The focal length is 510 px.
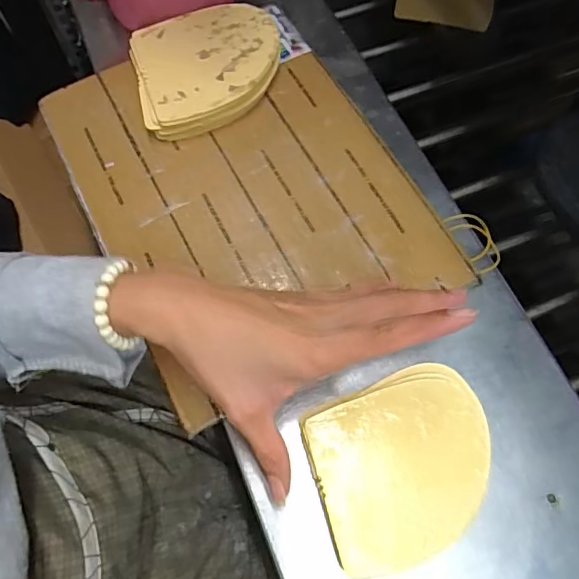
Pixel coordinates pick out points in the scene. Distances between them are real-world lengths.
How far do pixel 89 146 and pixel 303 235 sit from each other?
0.682 ft

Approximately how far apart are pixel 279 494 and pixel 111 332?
13.4cm

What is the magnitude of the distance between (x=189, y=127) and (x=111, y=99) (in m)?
0.090

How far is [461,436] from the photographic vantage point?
12.87 inches

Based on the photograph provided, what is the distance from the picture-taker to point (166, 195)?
0.419 meters

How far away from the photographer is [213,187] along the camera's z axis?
42.1 centimetres

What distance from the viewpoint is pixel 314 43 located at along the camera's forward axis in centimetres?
48.7

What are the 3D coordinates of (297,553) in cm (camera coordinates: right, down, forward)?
(0.5, 17.2, 33.3)

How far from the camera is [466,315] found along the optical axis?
9.66 inches

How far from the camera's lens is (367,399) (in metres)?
0.337

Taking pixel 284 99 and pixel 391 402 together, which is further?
pixel 284 99

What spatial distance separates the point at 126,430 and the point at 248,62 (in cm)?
33.7

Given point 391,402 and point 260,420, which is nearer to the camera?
point 260,420

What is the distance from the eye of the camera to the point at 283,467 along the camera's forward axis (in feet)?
0.970

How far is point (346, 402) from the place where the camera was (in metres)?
0.337

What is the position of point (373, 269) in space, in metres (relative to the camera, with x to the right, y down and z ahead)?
(0.064, -0.016, 0.387)

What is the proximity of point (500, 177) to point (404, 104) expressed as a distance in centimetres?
12.6

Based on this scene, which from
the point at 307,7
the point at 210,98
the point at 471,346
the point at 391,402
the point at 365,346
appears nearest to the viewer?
the point at 365,346

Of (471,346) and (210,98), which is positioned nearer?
(471,346)

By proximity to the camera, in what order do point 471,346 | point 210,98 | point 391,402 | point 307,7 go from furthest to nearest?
1. point 307,7
2. point 210,98
3. point 471,346
4. point 391,402

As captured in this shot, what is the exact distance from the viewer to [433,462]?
32.1 centimetres

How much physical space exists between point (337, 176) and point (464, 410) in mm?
206

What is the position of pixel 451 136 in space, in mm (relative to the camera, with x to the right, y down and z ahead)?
(163, -154, 506)
